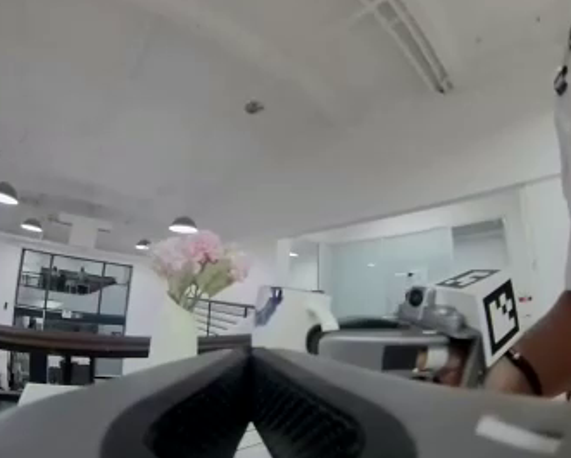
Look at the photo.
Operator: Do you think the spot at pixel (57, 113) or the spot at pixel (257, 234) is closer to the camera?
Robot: The spot at pixel (57, 113)
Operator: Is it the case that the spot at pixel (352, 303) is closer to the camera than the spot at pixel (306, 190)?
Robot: Nope
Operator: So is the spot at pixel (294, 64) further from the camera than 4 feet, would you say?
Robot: Yep
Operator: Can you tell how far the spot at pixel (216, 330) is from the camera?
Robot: 16.8 feet
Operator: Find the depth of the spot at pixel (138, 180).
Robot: 14.7 feet
